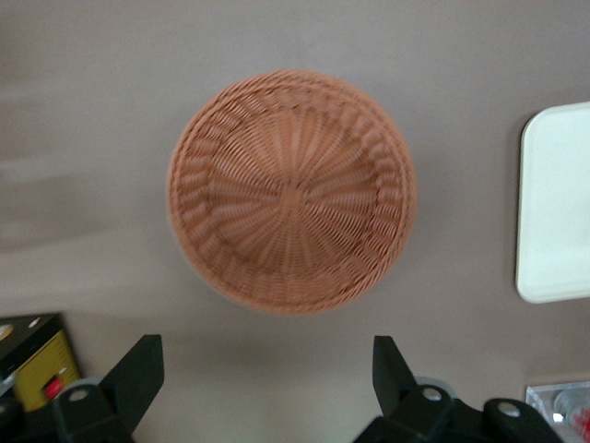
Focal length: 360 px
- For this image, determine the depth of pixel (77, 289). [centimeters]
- Roughly 51.9 centimeters.
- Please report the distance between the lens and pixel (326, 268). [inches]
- Pixel (326, 268) sits about 19.2 inches away.
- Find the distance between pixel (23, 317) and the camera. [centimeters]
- It's roughly 52.0 centimeters from the lens.
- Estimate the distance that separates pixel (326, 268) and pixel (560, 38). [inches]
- My estimate is 15.4 inches.
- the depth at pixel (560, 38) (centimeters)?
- Roughly 41.7 centimeters.
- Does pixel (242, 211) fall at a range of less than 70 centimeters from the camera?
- yes
